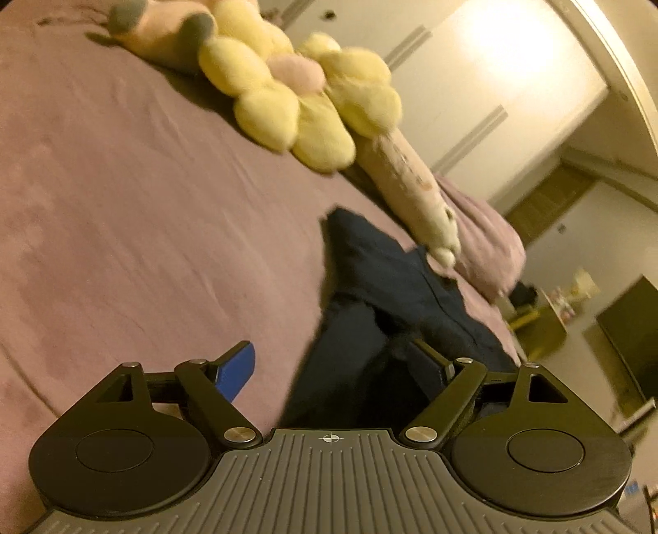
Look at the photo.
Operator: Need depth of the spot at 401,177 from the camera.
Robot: 72.9 cm
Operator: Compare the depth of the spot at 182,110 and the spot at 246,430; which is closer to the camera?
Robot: the spot at 246,430
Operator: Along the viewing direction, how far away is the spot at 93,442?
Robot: 4.6 cm
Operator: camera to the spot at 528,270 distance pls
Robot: 273.1 cm
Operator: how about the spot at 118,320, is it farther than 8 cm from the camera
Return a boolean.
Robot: true
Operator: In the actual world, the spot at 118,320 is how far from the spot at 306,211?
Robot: 35.4 cm
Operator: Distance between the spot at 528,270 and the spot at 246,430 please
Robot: 338.2 cm
